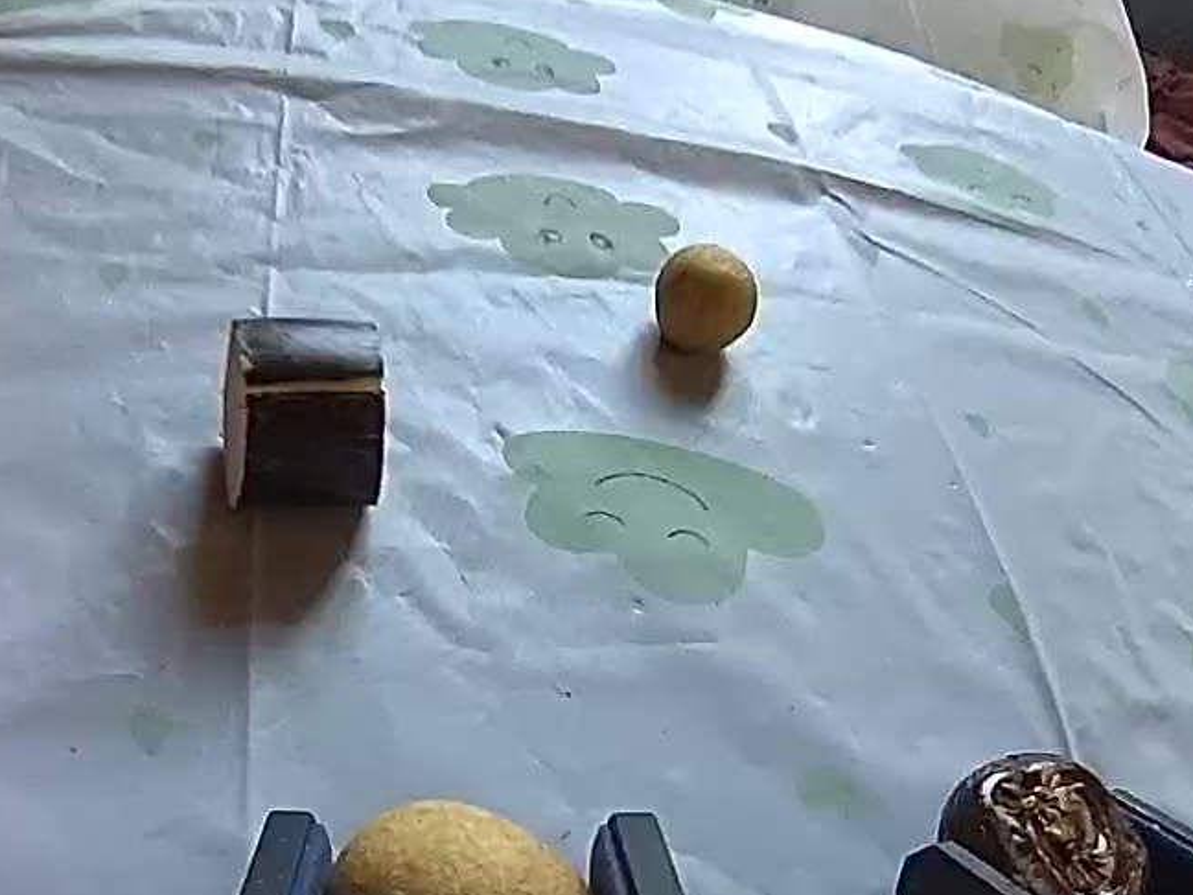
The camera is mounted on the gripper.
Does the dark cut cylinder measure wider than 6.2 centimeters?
No

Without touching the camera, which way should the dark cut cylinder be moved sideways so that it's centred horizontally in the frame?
Right

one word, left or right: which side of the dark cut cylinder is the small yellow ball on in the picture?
Right

